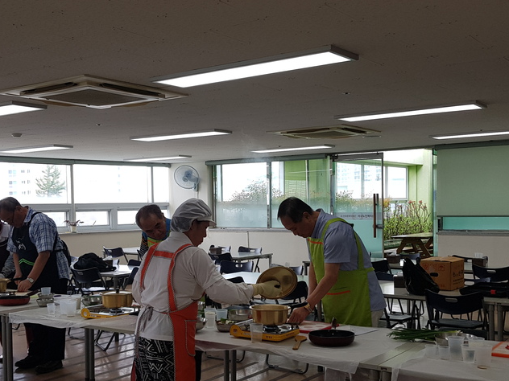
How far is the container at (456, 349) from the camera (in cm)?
309.0
